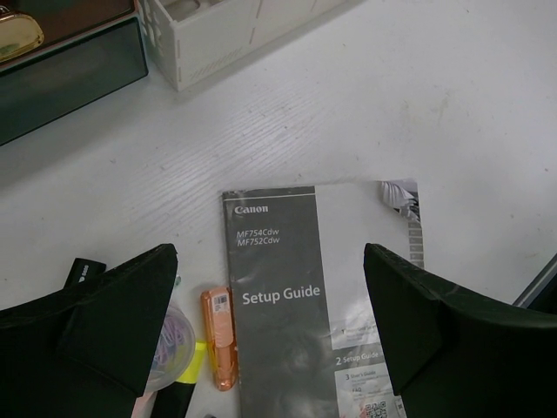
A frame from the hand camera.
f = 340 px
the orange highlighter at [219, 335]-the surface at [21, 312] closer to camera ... surface at [21, 312]
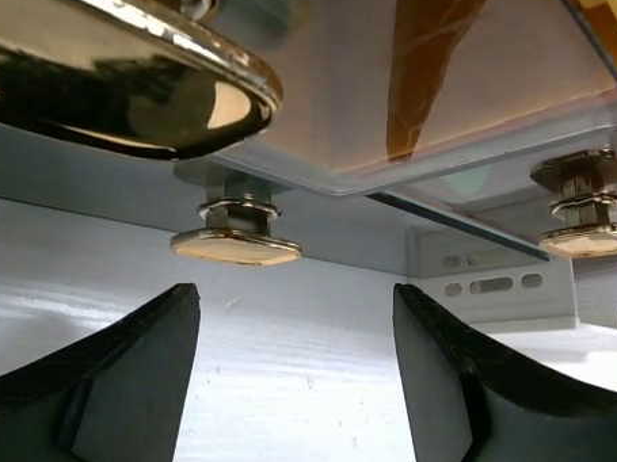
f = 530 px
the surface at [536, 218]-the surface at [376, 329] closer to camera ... surface at [536, 218]
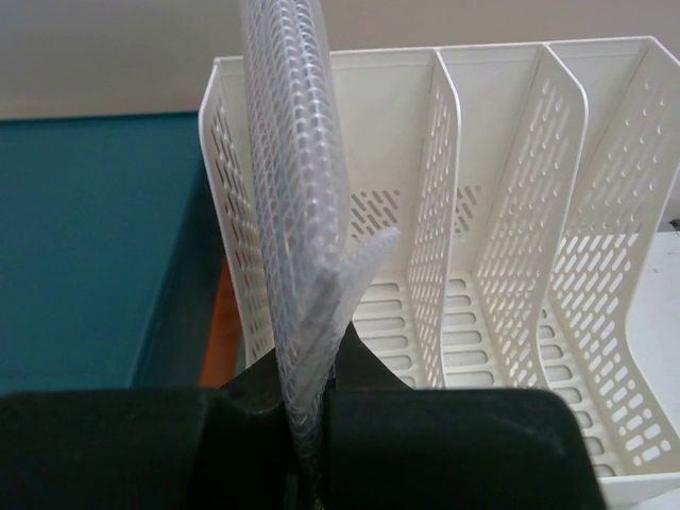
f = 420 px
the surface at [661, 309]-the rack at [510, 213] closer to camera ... rack at [510, 213]
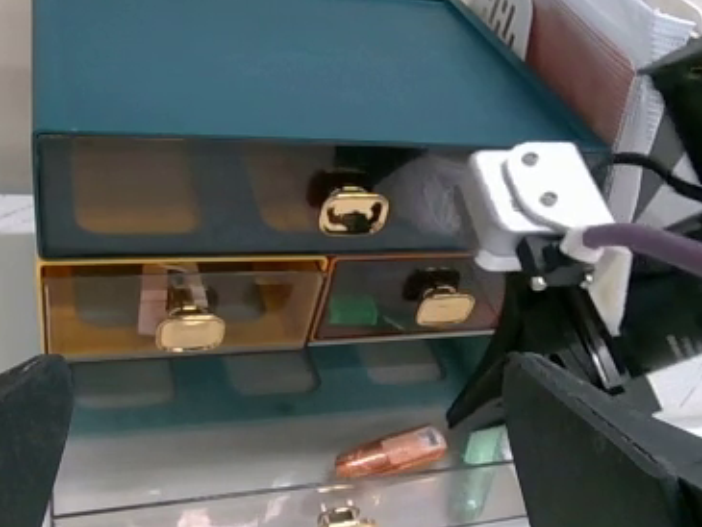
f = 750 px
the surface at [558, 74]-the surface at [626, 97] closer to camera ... surface at [626, 97]
